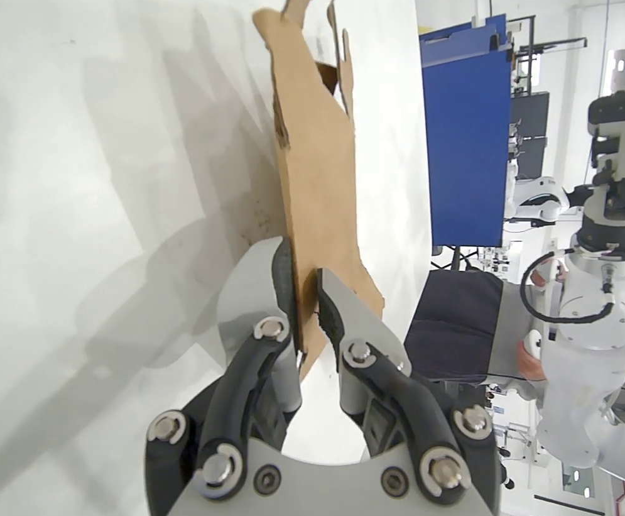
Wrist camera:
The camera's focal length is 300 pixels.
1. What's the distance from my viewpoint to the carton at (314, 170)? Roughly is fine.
13 cm
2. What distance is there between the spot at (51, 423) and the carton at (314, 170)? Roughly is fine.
12 cm
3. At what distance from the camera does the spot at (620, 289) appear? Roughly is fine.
28 cm
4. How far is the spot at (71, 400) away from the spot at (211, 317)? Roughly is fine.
6 cm
